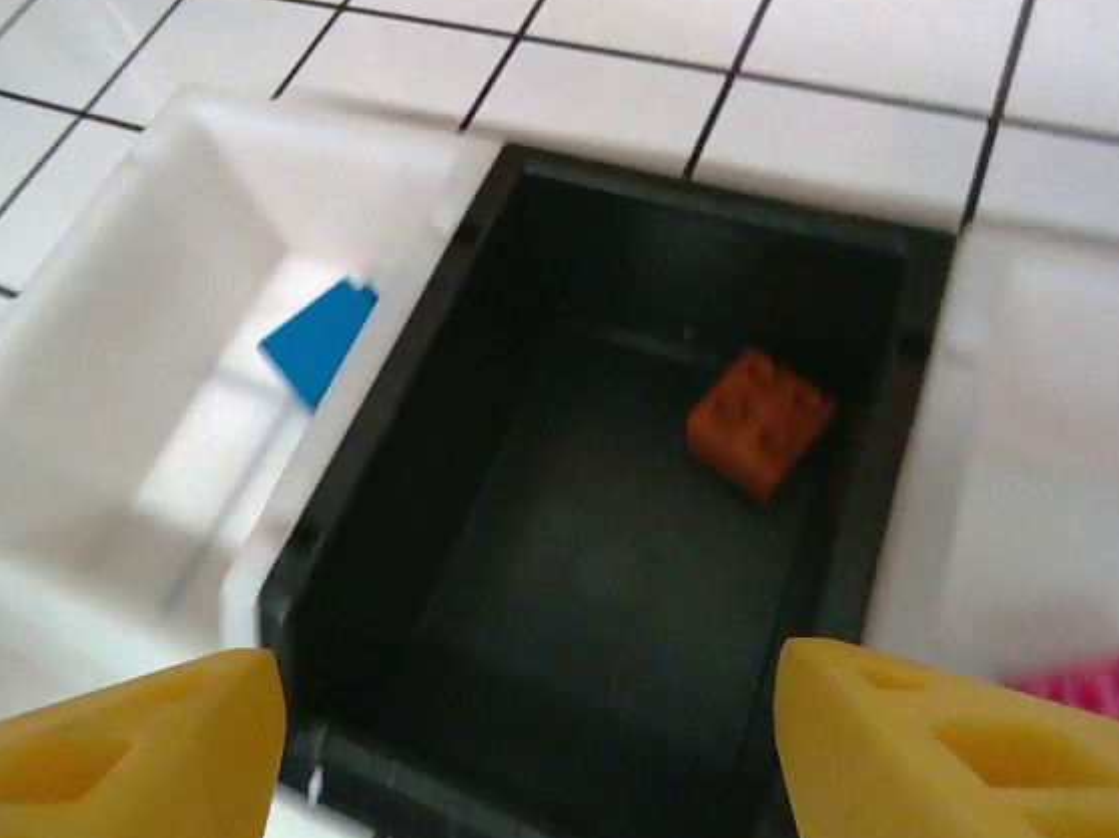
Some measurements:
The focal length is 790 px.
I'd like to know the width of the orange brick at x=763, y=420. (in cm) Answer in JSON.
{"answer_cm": 3.2}

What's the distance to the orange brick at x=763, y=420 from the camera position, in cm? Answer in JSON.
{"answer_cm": 23.1}

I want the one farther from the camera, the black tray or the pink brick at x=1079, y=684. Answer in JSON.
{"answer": "black tray"}

